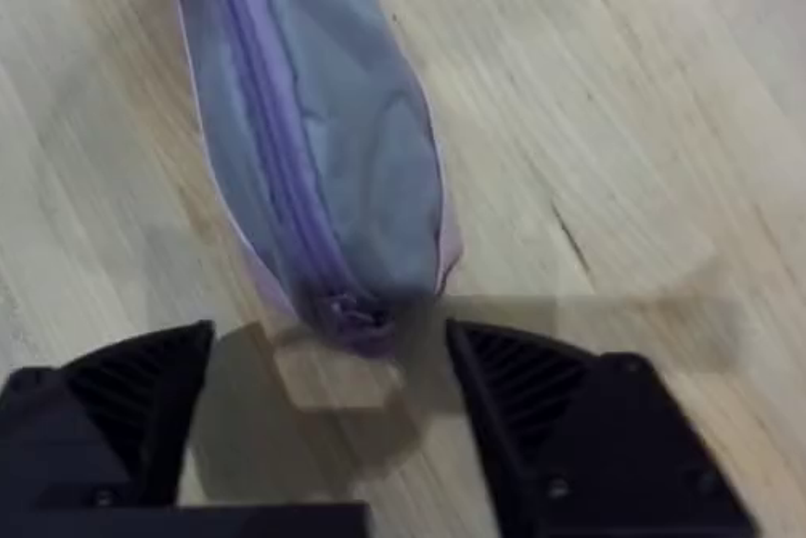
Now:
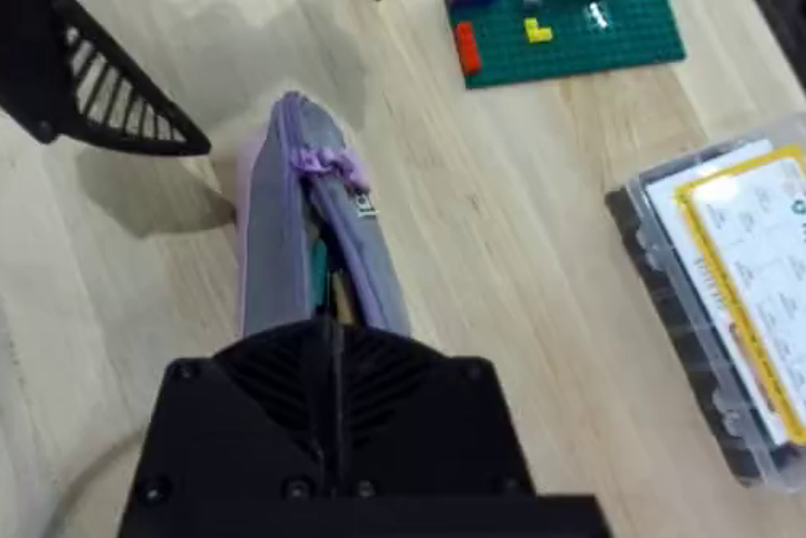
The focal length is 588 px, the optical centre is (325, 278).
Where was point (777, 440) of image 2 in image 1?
out of view
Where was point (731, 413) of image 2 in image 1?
out of view
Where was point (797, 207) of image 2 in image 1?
out of view
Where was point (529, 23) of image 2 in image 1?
out of view
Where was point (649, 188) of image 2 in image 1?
out of view
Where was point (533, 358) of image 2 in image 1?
[609, 47]
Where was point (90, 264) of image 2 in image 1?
[3, 30]
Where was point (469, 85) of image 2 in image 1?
out of view
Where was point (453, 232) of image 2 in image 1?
out of view
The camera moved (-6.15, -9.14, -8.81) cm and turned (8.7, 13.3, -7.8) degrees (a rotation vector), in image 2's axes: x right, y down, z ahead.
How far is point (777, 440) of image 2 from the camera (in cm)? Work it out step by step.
Match in image 1: out of view, so can't triangulate
Depth by eye ≈ 32.6 cm
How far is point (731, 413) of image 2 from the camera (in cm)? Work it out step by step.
Match in image 1: out of view, so can't triangulate
Depth by eye ≈ 33.9 cm
